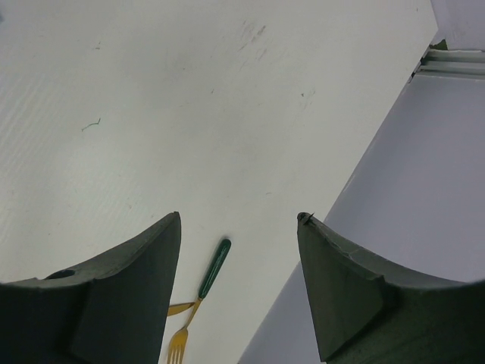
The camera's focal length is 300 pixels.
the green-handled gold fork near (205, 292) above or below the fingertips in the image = below
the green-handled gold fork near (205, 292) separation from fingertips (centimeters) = 25.4
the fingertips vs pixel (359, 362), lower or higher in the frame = higher
